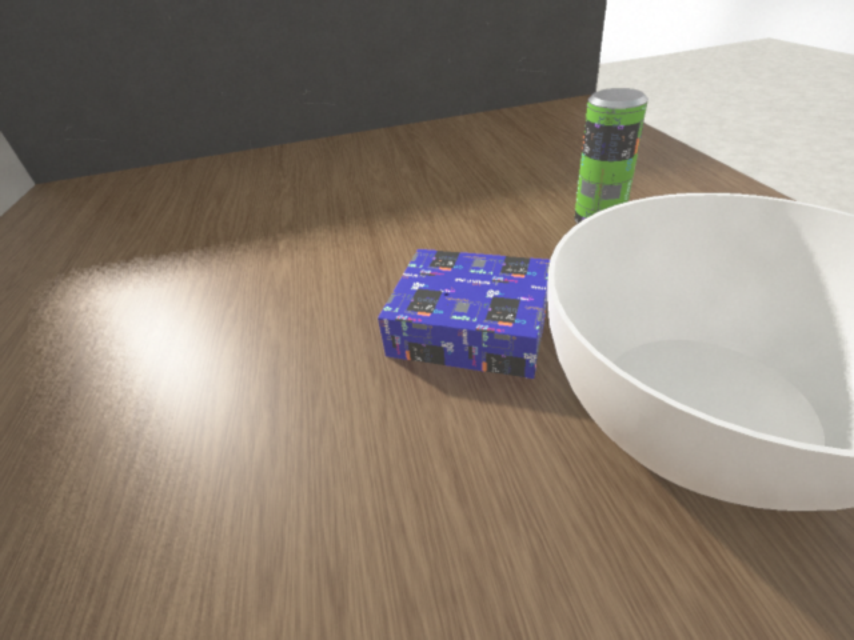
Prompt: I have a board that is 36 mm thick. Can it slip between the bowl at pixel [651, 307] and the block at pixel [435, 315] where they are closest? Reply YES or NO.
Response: NO

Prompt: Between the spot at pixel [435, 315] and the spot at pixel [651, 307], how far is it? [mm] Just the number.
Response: 171

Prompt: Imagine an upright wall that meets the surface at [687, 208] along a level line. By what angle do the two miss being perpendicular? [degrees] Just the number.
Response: 87

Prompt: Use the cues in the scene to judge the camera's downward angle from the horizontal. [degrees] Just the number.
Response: 39

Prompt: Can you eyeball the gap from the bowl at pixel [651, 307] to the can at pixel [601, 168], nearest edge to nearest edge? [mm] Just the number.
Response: 129

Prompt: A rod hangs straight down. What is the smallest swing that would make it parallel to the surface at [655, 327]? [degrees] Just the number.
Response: 40

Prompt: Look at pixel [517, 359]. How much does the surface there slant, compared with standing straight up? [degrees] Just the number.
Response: 0

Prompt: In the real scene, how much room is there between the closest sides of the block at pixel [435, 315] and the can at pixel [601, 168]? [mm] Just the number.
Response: 128

